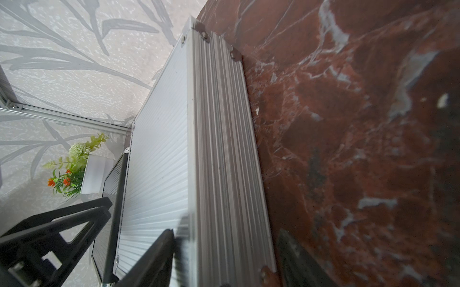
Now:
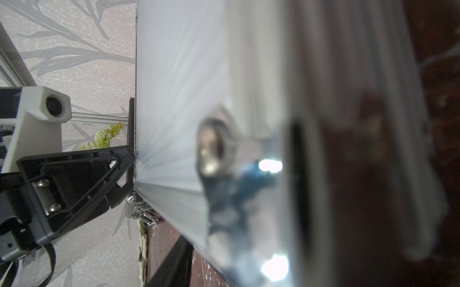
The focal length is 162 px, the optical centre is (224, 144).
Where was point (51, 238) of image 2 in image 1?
moved
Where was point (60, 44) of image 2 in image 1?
[47, 47]
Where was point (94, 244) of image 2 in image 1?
hidden
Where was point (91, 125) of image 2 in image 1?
[66, 126]
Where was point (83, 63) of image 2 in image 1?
[72, 69]
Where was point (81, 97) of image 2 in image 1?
[61, 98]
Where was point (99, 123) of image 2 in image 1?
[77, 126]
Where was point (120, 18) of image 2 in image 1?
[127, 41]
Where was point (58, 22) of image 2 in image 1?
[50, 28]
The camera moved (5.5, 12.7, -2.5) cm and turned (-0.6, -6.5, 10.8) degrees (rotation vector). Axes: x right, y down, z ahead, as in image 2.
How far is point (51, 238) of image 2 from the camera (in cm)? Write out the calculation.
Same point in image 1: it moved, so can't triangulate
Estimated depth ~ 12.5 cm
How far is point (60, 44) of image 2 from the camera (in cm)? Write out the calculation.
Same point in image 1: (47, 47)
Lens distortion: small, but non-square pixels can throw off triangulation
Estimated depth ~ 47.6 cm
